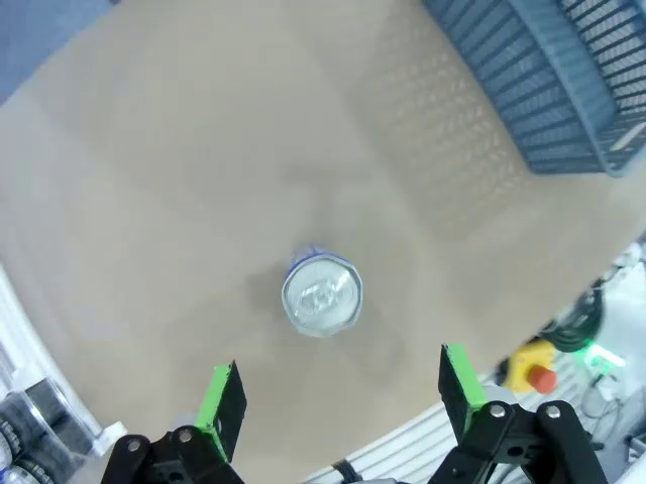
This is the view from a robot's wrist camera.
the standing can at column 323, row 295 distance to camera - 22.5 cm
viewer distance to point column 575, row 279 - 37.5 cm
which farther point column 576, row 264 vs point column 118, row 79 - Point column 576, row 264
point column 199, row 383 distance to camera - 35.6 cm
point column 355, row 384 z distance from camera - 36.8 cm
